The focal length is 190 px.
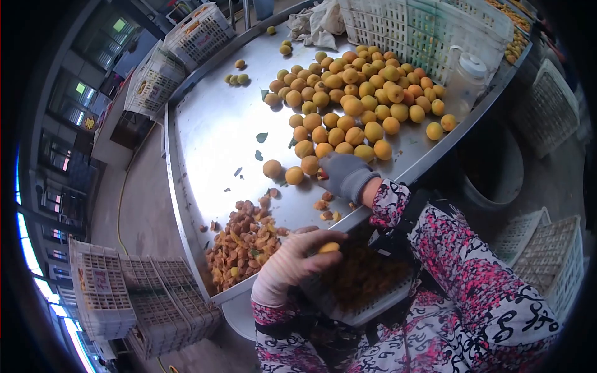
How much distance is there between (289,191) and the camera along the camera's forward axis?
1.497 ft

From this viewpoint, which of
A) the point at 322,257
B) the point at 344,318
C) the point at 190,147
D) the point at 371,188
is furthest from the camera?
the point at 190,147

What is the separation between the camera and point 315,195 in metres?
0.44

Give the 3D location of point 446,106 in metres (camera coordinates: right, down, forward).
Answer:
(0.347, -0.204, 0.355)

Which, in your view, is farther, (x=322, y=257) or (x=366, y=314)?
(x=366, y=314)

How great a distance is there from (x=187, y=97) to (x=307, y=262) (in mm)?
964

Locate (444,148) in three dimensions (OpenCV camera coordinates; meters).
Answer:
(0.287, -0.083, 0.321)

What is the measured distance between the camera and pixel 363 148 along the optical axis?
1.295 feet

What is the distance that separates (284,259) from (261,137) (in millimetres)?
369

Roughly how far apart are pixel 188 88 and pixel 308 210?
0.91 m

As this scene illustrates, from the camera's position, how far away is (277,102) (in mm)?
524

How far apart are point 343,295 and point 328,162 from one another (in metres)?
0.48

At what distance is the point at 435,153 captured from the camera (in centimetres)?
32.4

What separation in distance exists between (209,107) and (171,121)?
245 millimetres

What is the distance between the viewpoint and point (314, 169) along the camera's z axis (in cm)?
41.2

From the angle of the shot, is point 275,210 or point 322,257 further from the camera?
point 275,210

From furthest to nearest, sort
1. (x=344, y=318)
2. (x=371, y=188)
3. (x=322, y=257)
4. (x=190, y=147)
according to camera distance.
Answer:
(x=190, y=147)
(x=344, y=318)
(x=371, y=188)
(x=322, y=257)

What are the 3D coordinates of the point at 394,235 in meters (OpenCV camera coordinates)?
(0.130, 0.072, 0.261)

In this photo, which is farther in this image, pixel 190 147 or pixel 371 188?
pixel 190 147

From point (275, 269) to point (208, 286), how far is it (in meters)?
0.33

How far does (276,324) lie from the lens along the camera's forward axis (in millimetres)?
245

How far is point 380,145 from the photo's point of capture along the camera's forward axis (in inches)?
15.07

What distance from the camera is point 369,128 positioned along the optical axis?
39.6cm
